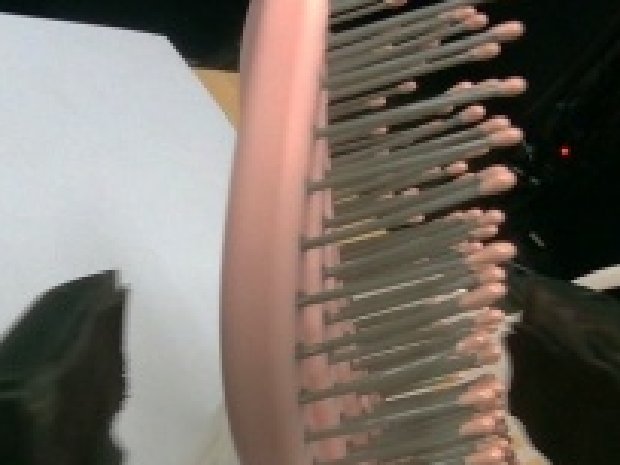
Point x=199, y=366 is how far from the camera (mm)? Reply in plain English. The camera is separated from point x=199, y=366 by 250 mm.
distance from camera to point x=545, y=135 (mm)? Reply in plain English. Relative to the camera, point x=545, y=135 sits at a depth of 1889 mm.
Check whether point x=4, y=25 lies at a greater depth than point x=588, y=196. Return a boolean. False
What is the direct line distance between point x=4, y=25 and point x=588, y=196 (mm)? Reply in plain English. The Euclidean distance from point x=4, y=25 to point x=588, y=196 measures 1664 mm.
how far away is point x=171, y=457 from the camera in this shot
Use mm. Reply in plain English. Point x=171, y=457 is at a depth of 215 mm.
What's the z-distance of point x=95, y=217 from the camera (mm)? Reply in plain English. Point x=95, y=217 appears at a camera distance of 277 mm.
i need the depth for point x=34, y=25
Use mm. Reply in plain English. Looking through the camera, point x=34, y=25 is about 357 mm away.
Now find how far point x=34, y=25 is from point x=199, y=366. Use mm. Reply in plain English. The actual distance between point x=199, y=366 and point x=34, y=25 is close to 224 mm.
